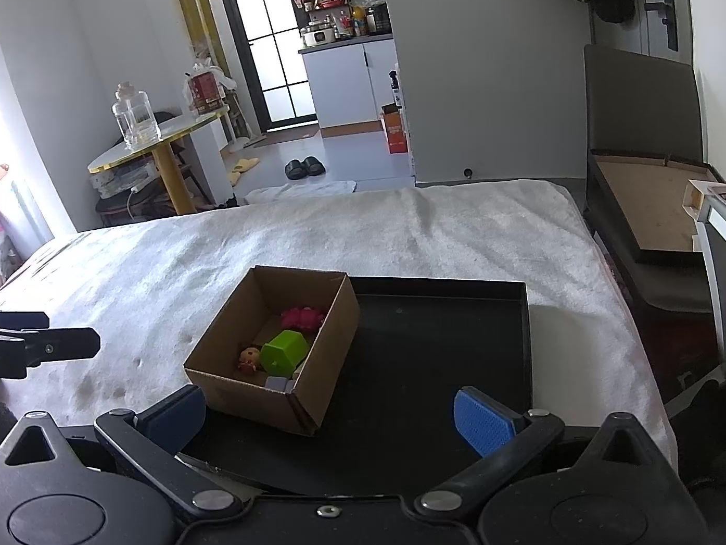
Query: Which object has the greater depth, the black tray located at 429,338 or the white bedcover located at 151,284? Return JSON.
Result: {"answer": "white bedcover"}
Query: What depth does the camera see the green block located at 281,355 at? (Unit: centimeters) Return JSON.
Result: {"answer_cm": 44.0}
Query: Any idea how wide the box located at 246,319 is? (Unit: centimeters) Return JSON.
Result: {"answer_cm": 16.3}
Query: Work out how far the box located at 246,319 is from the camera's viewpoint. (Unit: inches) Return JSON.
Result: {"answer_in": 20.1}
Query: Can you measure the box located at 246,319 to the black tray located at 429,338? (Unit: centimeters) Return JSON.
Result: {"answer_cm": 23.9}
